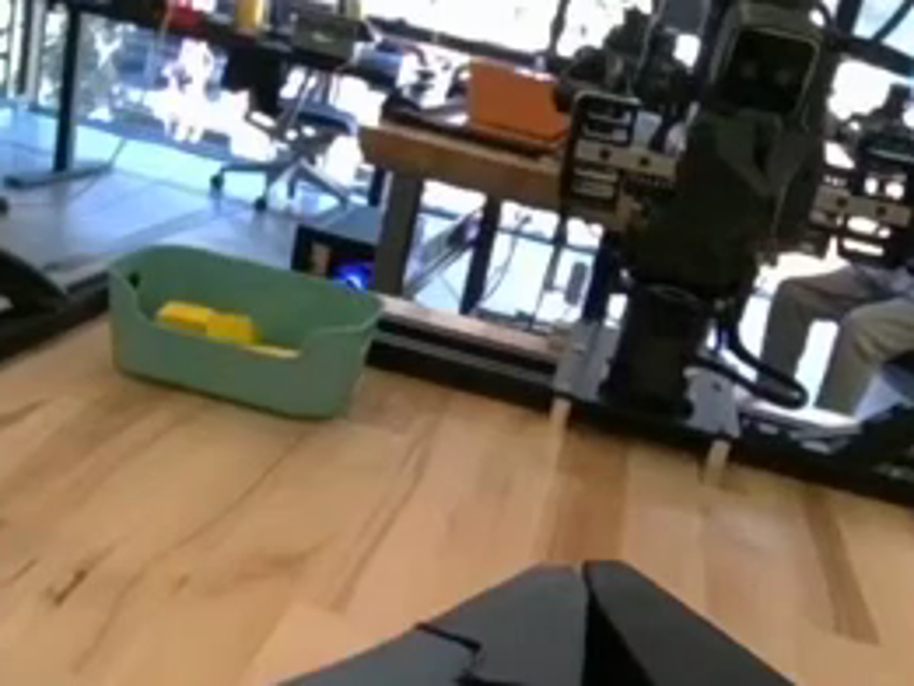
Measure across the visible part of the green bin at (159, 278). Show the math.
Real span ≈ 14.6 cm
Edges: (113, 299), (361, 361)
Apparent span = sqrt((361 - 113)^2 + (361 - 299)^2) = 256 px
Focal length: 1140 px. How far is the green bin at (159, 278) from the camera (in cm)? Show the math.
Distance from the camera = focal length * real span / apparent span = 1140 * 14.6 / 256 = 65.0 cm
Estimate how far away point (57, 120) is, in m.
4.546
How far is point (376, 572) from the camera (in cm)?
50.8
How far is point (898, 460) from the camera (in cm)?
77.7
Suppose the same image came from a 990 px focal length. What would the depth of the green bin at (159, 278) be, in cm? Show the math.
Distance from the camera = focal length * real span / apparent span = 990 * 14.6 / 256 = 56.5 cm
